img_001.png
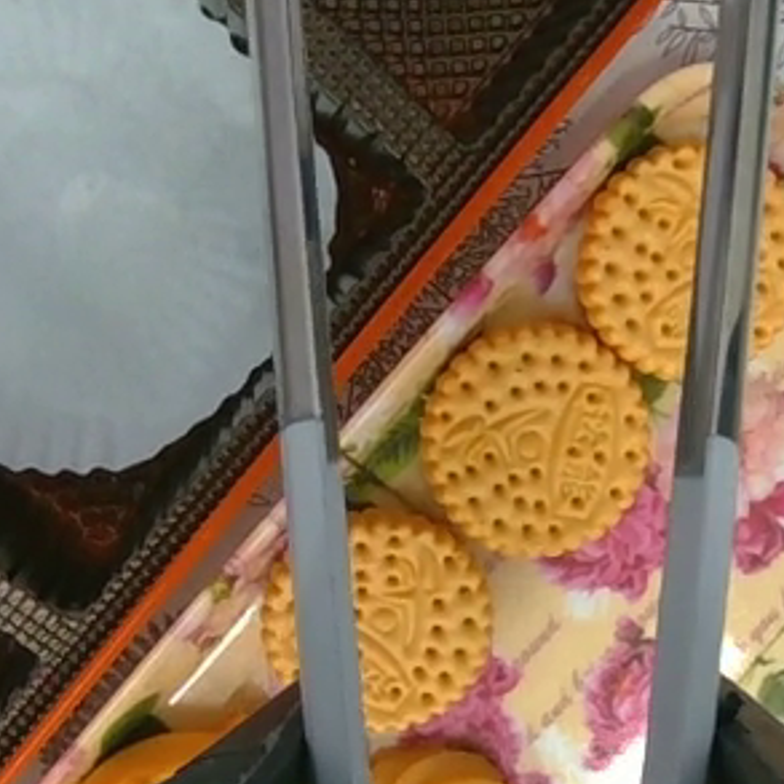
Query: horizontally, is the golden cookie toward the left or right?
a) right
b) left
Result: a)
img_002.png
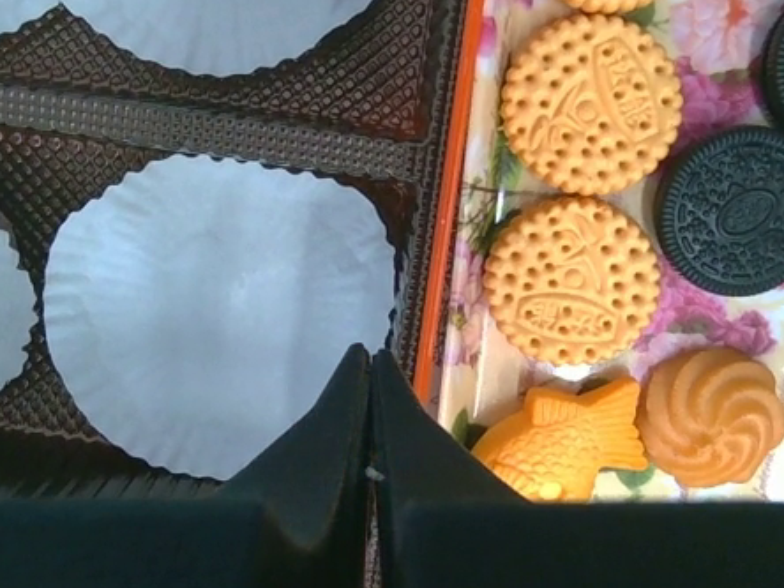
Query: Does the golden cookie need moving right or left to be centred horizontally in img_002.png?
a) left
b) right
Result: a)
